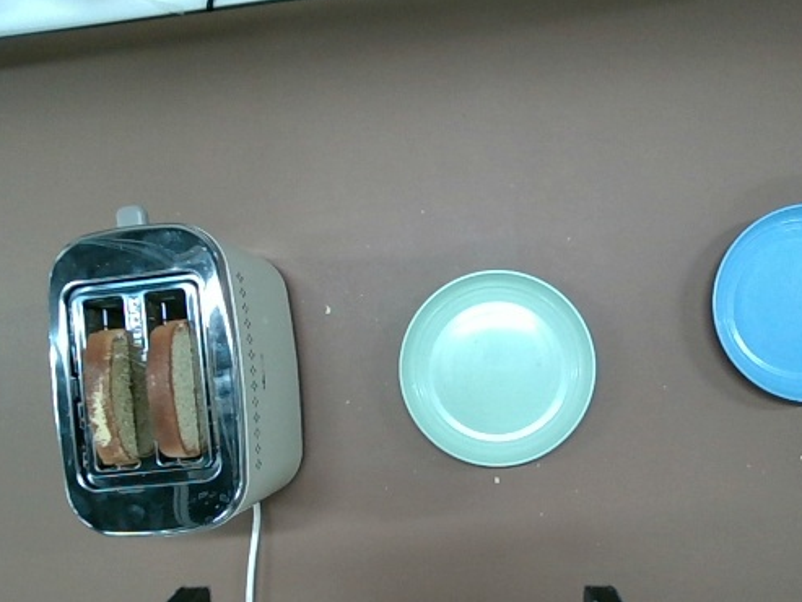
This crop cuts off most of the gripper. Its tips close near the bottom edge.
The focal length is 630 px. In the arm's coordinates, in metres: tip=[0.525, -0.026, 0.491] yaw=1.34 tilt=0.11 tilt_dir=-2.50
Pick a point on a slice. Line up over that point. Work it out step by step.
Slice: pixel (171, 375)
Where the gripper would land: (470, 412)
Offset right in the image ≈ -0.210 m
Offset up in the image ≈ 0.049 m
Image right, in the arm's axes = (cos(yaw), sin(yaw)) = (cos(1.34), sin(1.34)) = (0.229, 0.973)
Image up, in the arm's axes = (-sin(yaw), cos(yaw)) = (-0.973, 0.229)
Move = offset right × image right + offset up × image up = -0.210 × (0.229, 0.973) + 0.049 × (-0.973, 0.229) = (-0.096, -0.193) m
Goal = tip + move = (0.525, -0.026) + (-0.096, -0.193) = (0.429, -0.219) m
Length of the move = √((-0.096)² + (-0.193)²) = 0.216 m
Already lined up (within 0.02 m)? 0.216 ≥ 0.02, so no
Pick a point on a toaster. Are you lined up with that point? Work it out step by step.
Toaster: pixel (135, 277)
Where the gripper would land: (470, 412)
Offset right in the image ≈ -0.257 m
Offset up in the image ≈ 0.126 m
Image right, in the arm's axes = (cos(yaw), sin(yaw)) = (cos(1.34), sin(1.34)) = (0.229, 0.973)
Image up, in the arm's axes = (-sin(yaw), cos(yaw)) = (-0.973, 0.229)
Move = offset right × image right + offset up × image up = -0.257 × (0.229, 0.973) + 0.126 × (-0.973, 0.229) = (-0.181, -0.221) m
Goal = tip + move = (0.525, -0.026) + (-0.181, -0.221) = (0.344, -0.247) m
Length of the move = √((-0.181)² + (-0.221)²) = 0.286 m
Lined up (within 0.02 m)? 0.286 ≥ 0.02, so no
